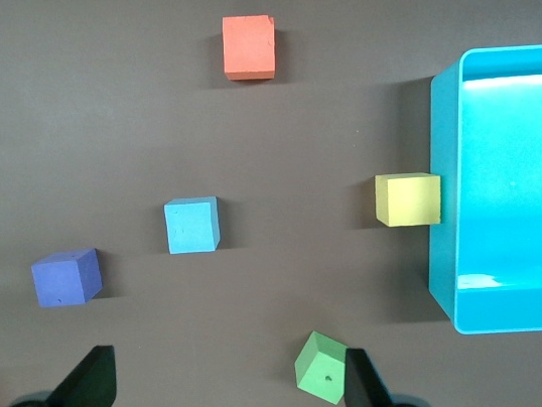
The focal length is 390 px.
1. Estimate depth: pixel x=398, y=204. (in centimeters) Use a full sentence.
The distance from the camera to pixel x=398, y=204 is 48.3 cm.
2. Camera distance of pixel x=98, y=340, in centimeters? Use a full sentence.
In this image, the depth of pixel x=98, y=340 is roughly 56.9 cm.
3. Does pixel x=52, y=17 sit beyond the 30 cm mark from the camera?
Yes
